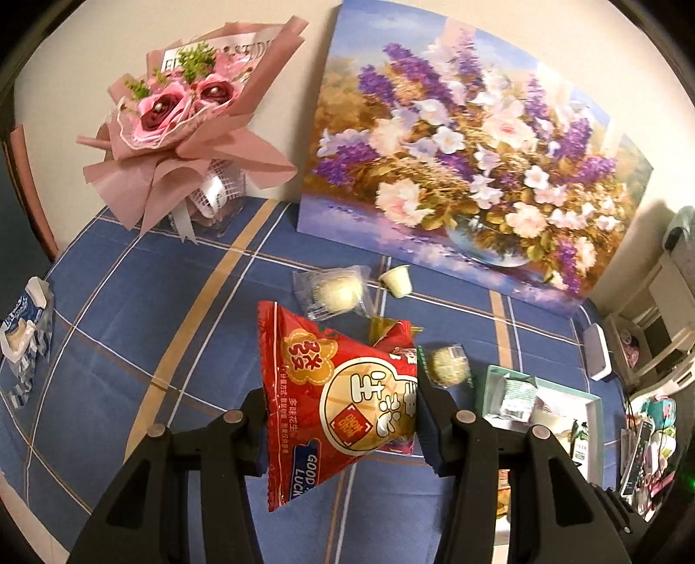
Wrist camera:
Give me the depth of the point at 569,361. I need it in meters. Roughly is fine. ~0.36 meters
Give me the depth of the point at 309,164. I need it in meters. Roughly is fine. ~0.35 meters
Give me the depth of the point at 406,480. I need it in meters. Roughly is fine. ~0.23 meters
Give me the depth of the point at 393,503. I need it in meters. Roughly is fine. ~0.21 meters
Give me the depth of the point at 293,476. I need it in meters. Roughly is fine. ~0.08 meters
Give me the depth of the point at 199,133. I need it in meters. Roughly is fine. ~0.19 meters
